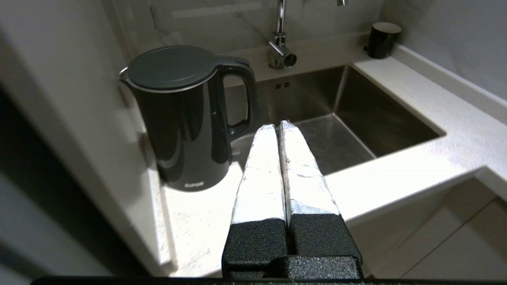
Could you tell me how far apart the kettle and the counter really are?
1. 11 cm
2. 107 cm
3. 51 cm
4. 24 cm
3

Tell me the width of the kettle in the real world.
1. 10 cm
2. 5 cm
3. 19 cm
4. 2 cm
3

Looking at this photo, what's the depth of the counter?
1. 115 cm
2. 57 cm
3. 232 cm
2

